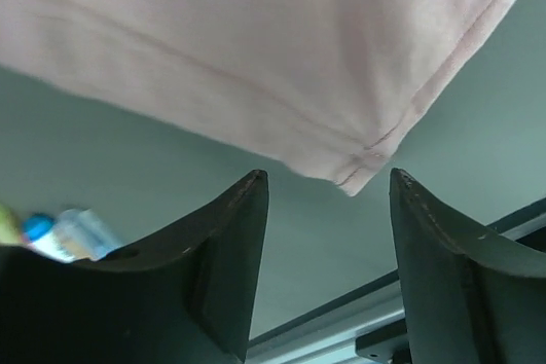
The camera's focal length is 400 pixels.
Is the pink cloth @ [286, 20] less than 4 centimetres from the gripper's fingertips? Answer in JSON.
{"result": false}
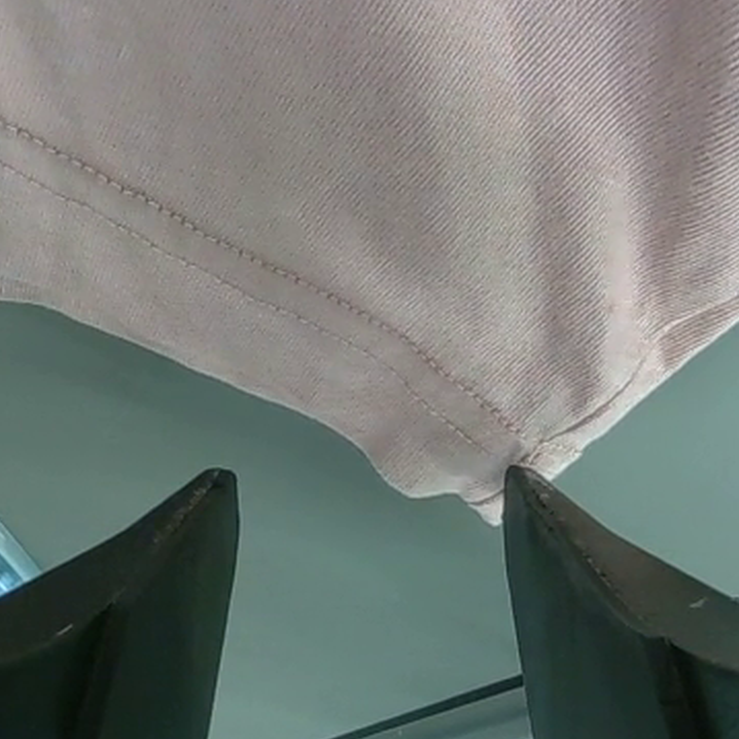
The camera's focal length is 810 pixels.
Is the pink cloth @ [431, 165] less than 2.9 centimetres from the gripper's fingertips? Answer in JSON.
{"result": false}
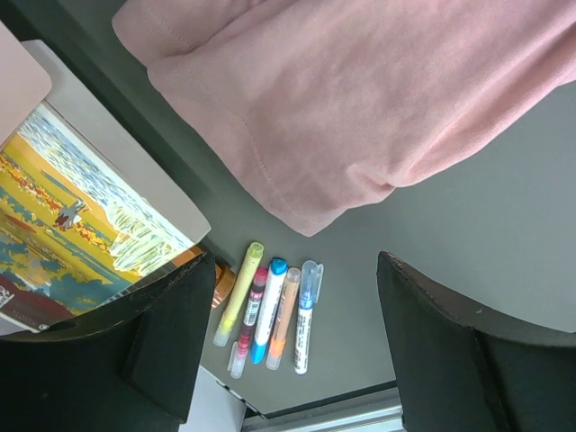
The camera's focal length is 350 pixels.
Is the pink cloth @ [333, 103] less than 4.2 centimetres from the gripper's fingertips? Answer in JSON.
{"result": false}
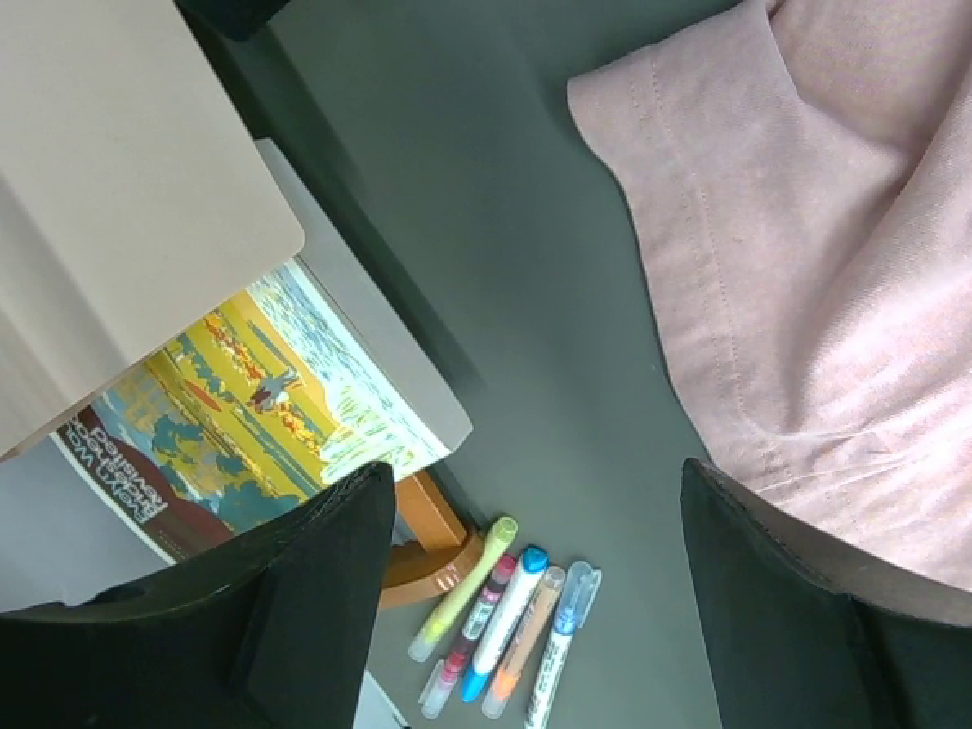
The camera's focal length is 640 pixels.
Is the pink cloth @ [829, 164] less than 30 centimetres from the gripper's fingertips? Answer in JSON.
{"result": true}
